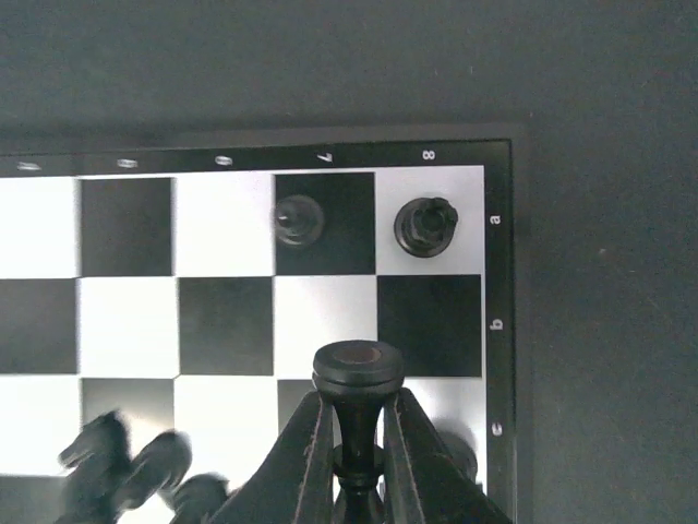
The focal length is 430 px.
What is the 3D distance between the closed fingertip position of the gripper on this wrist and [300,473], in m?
0.04

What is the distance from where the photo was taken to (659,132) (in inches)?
5.55

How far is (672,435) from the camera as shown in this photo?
0.14 metres

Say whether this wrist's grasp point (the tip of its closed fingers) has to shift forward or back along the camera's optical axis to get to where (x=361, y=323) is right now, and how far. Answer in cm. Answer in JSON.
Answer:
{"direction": "forward", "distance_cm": 3.5}

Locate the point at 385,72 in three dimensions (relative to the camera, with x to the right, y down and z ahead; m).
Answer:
(0.014, -0.065, 0.146)

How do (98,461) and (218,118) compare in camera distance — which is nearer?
(98,461)

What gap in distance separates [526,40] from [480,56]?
0.02 metres

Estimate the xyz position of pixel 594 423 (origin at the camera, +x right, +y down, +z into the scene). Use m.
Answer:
(0.084, 0.054, 0.142)

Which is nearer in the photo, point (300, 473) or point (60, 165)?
point (300, 473)

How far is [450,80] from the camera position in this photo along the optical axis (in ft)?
0.47

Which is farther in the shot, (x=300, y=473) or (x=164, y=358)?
(x=164, y=358)

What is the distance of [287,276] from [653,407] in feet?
0.42

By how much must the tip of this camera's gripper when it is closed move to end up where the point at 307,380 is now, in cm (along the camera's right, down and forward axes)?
(-1.4, 0.3, 3.6)

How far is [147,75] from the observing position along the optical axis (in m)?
0.15

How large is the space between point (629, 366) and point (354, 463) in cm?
11.0

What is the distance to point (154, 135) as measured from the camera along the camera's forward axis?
13.5 cm

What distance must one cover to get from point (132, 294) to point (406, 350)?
0.288ft

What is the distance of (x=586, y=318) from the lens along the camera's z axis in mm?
143

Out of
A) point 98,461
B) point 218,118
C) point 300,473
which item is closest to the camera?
point 300,473

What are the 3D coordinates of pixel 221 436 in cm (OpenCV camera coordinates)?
(-3.8, 5.4, 13.3)

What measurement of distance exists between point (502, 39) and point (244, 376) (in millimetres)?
140

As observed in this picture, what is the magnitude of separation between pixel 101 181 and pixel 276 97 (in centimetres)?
6.4

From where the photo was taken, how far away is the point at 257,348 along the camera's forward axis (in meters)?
0.13

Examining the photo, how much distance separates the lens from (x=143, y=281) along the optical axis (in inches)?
5.30

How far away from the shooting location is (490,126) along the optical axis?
130mm

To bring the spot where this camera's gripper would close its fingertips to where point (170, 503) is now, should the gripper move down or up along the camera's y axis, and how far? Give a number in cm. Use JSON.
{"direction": "down", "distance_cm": 4.0}

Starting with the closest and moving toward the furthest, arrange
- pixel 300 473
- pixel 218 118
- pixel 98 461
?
pixel 300 473
pixel 98 461
pixel 218 118
